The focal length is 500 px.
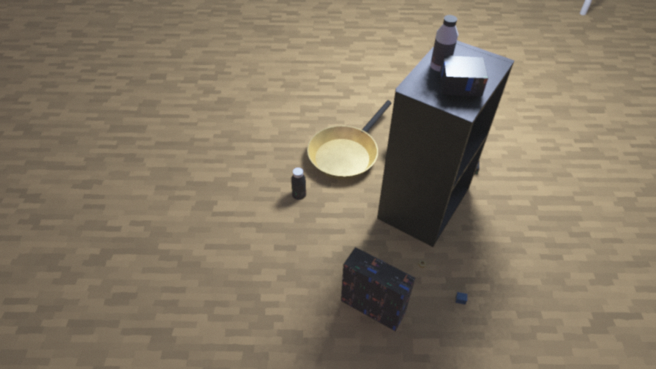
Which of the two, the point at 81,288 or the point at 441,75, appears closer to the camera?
the point at 441,75

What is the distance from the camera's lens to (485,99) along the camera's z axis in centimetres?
115.7

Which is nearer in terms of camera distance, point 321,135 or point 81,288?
point 81,288

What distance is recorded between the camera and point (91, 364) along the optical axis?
1249 mm

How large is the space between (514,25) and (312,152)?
4.062 ft

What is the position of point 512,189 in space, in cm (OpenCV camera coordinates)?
(61.1, 1.8, 163.8)

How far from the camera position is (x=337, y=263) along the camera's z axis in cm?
144.9

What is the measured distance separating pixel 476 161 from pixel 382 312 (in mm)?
567

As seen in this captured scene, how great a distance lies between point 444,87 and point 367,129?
2.039 feet

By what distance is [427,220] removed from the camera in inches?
55.88

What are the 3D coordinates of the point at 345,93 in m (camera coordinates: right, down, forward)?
(0.071, -0.359, 1.953)

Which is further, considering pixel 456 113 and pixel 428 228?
pixel 428 228

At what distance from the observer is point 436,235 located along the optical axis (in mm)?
1440

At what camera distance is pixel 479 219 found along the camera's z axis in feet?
5.113

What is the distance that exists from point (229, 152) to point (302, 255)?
50.0 centimetres

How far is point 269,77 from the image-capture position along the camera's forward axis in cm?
201.4

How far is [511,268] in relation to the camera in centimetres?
144.4
